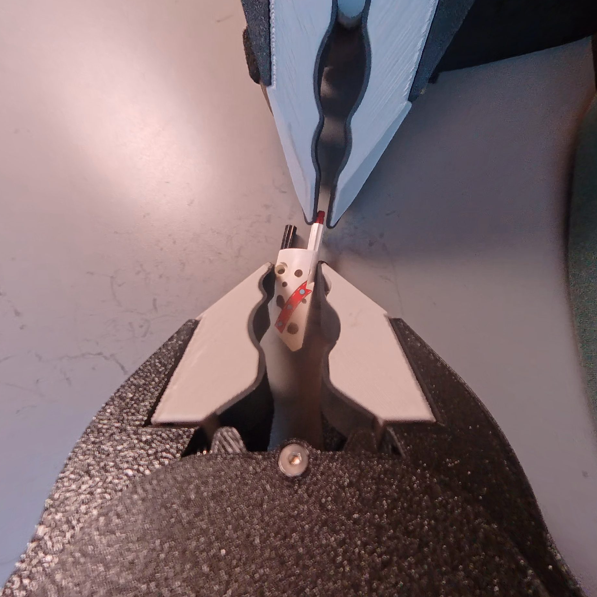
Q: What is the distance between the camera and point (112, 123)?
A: I'd estimate 181mm.
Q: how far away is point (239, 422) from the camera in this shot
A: Point (239, 422) sits about 68mm away.
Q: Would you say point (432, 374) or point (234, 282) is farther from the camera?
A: That would be point (234, 282).
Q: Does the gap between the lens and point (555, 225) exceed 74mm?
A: yes
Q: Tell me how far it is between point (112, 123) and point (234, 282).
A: My estimate is 147mm.
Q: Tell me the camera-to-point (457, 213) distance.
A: Maybe 159mm.
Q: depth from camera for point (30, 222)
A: Close to 167mm.
